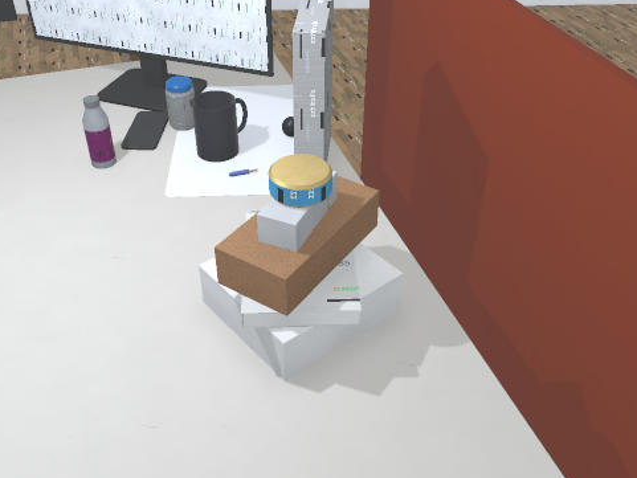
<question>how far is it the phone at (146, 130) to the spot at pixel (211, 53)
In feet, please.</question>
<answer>0.7</answer>
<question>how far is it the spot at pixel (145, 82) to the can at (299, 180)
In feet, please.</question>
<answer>2.9</answer>
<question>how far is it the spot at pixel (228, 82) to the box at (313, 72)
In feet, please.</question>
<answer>1.8</answer>
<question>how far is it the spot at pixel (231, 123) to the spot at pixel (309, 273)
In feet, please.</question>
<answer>1.8</answer>
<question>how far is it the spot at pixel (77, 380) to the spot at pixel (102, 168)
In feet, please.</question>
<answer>1.8</answer>
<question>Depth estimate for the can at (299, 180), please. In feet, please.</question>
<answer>3.0</answer>
